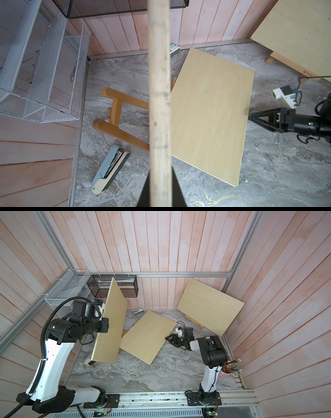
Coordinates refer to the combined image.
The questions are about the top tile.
The camera sees the point at (85, 76) at a depth of 55.5 centimeters.
The range from the camera to the point at (235, 84) is 45.9 centimeters.
The depth of the stapler at pixel (108, 169) is 39.6 centimeters.
The distance of the stapler at pixel (108, 169) from the point at (85, 76) is about 41.5 centimeters.
The depth at the point at (227, 16) is 49.5 centimeters.
Measured from the camera, the point at (198, 101) is 42.9 centimeters away.
In camera coordinates, the point at (236, 79) has a depth of 46.8 centimeters.
